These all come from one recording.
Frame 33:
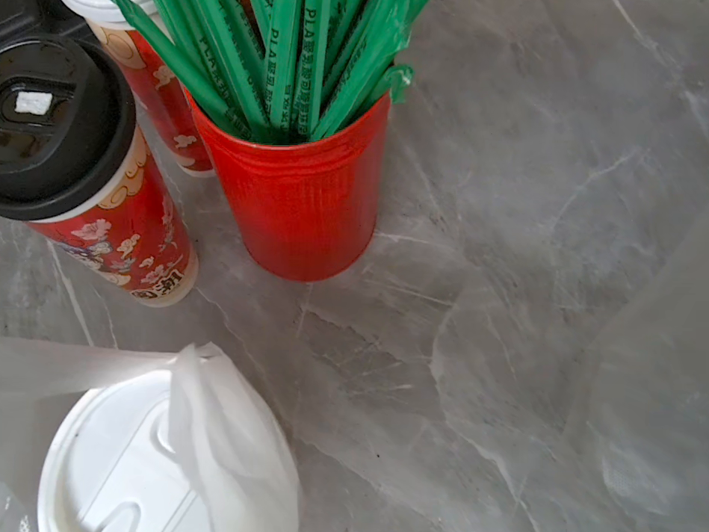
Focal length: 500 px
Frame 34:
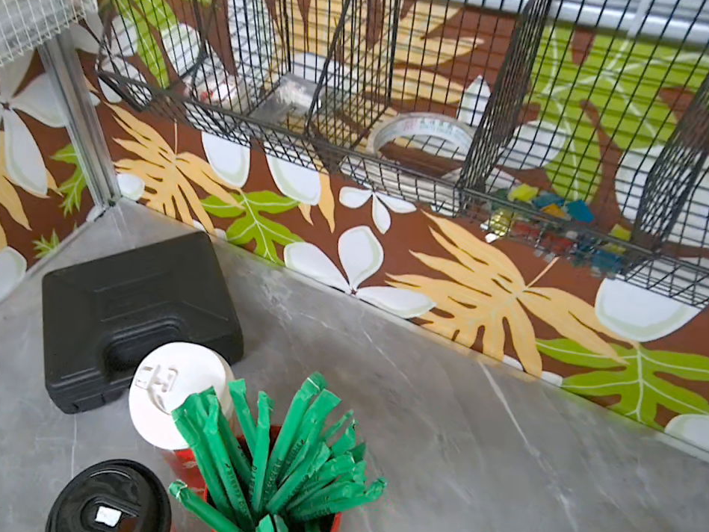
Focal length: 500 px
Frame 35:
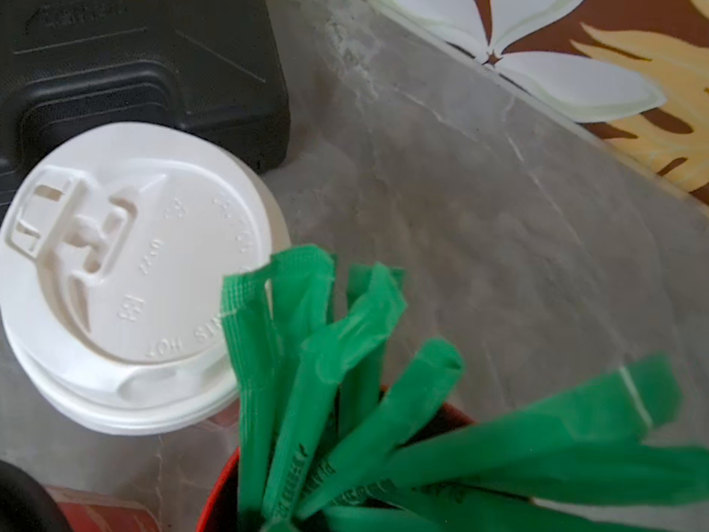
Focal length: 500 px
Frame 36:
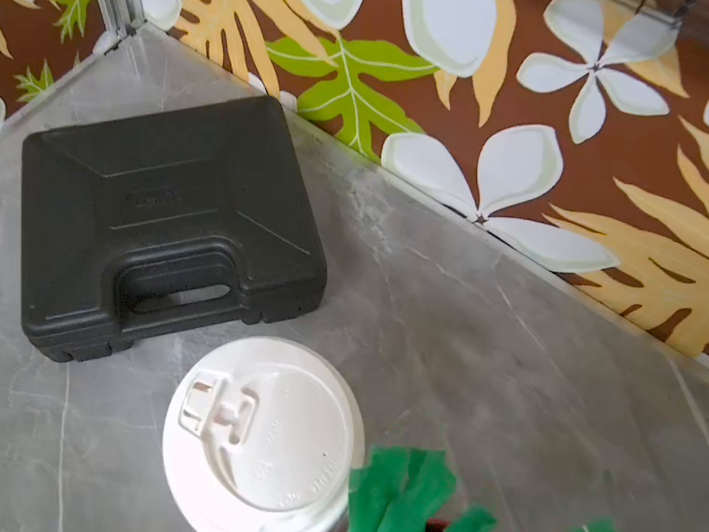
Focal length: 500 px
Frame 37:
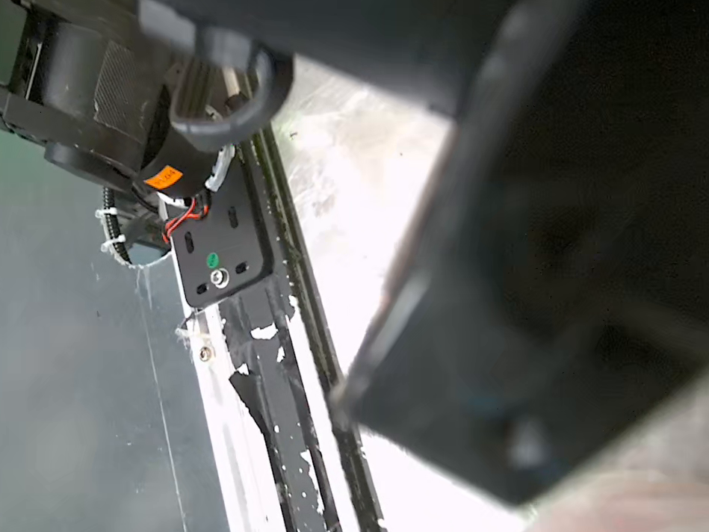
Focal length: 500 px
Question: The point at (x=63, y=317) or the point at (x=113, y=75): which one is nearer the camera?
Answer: The point at (x=113, y=75).

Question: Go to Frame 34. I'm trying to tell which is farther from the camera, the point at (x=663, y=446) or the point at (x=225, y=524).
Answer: The point at (x=663, y=446).

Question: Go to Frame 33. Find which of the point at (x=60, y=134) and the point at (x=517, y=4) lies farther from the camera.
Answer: The point at (x=517, y=4).

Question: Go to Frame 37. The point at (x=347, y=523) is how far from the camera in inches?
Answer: 11.3 inches.

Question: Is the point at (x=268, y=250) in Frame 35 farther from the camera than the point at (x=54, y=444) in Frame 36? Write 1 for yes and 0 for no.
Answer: 0

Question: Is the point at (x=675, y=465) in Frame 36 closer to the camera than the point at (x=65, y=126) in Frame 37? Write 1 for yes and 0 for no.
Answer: 0

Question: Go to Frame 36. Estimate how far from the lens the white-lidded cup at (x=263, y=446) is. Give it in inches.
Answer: 8.0 inches.

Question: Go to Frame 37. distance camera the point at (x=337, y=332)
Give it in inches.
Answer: 12.2 inches.

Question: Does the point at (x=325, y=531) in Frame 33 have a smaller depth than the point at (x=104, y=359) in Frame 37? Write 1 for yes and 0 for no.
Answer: 1

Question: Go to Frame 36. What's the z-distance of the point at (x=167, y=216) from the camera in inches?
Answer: 15.0 inches.

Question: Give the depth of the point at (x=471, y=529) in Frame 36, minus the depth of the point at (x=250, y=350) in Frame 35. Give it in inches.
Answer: 3.0 inches.

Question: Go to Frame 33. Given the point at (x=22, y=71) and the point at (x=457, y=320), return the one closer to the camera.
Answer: The point at (x=22, y=71).

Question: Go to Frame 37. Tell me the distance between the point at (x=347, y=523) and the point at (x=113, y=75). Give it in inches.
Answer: 10.4 inches.

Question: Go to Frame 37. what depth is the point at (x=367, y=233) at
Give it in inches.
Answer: 12.4 inches.

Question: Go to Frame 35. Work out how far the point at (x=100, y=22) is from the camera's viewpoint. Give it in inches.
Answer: 11.9 inches.

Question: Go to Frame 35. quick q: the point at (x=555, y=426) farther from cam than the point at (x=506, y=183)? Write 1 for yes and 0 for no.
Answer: 0

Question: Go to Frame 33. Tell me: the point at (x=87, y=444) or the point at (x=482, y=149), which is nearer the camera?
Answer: The point at (x=87, y=444).

